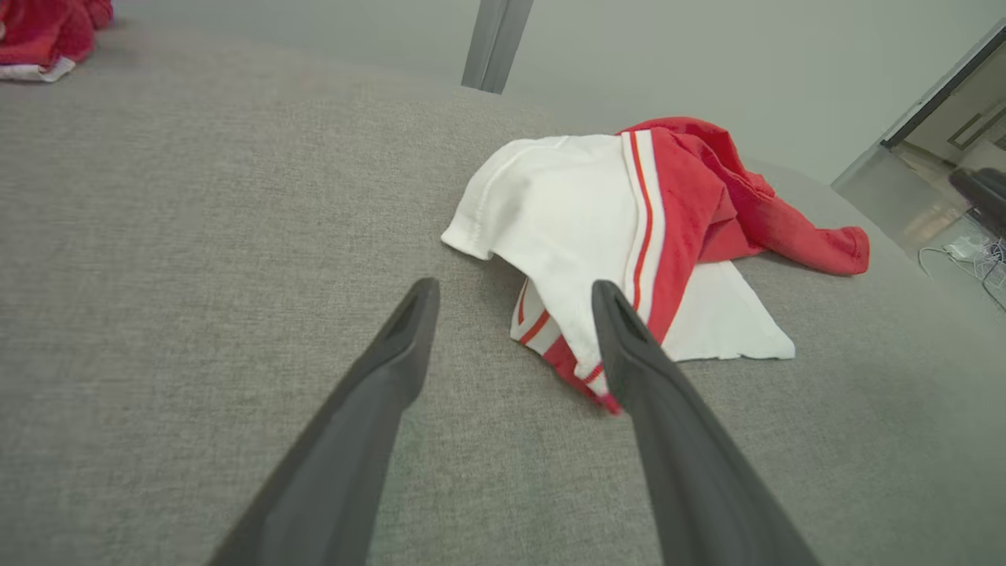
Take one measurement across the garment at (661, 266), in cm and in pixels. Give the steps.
True span ≈ 20.9 cm
Endpoints: (501, 150), (785, 357)
Apparent span = √((785 − 501)² + (357 − 150)²) = 351 px
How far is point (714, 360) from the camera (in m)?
0.207
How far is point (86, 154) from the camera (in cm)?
16.7
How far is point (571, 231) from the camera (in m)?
0.178
